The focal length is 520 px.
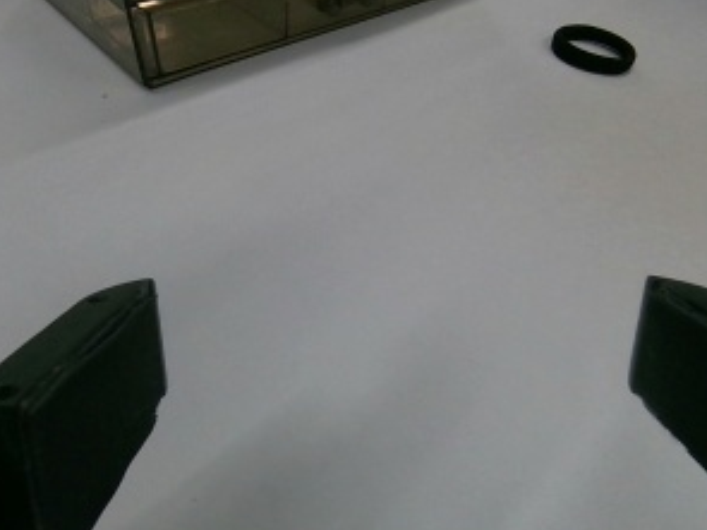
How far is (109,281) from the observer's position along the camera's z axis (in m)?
0.164

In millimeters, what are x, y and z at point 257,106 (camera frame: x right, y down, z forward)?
(-44, -72, 237)

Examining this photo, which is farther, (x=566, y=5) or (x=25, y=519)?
(x=566, y=5)

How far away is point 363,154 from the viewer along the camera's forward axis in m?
0.221

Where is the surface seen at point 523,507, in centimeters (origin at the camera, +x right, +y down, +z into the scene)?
(4.3, 6.1, 13.1)

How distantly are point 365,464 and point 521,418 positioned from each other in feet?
0.154

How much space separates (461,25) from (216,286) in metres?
0.240

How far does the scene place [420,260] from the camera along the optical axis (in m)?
0.184

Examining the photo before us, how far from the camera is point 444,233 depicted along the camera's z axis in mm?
194

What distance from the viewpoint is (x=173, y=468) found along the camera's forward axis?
0.420ft

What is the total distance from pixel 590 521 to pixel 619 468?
0.72 inches

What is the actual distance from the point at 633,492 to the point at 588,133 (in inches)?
6.74

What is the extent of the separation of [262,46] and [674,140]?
20.9 cm

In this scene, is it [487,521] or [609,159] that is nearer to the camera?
[487,521]

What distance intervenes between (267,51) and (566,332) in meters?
0.201

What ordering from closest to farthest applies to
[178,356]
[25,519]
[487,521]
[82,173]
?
[25,519] < [487,521] < [178,356] < [82,173]

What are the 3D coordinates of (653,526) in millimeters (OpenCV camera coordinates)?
(76, 66, 132)

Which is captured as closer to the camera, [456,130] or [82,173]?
[82,173]

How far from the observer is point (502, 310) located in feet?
0.568

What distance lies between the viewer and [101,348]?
0.072 metres

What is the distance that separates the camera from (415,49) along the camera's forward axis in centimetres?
28.9

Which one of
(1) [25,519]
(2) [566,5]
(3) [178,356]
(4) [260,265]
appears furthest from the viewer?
(2) [566,5]

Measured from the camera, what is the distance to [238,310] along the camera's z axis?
0.530 ft
